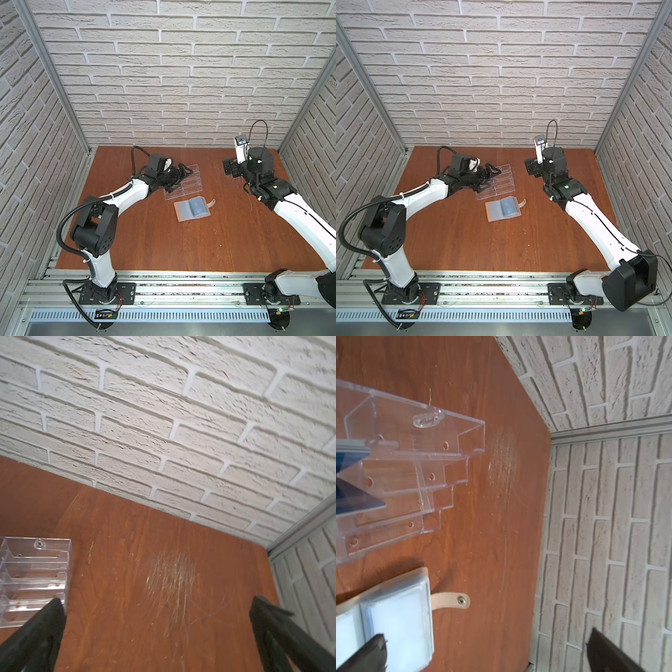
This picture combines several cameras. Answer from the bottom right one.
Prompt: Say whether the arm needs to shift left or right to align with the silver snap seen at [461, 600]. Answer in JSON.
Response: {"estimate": "left"}

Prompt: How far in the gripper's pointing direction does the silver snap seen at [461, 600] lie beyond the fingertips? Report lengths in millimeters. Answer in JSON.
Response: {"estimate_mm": 142}

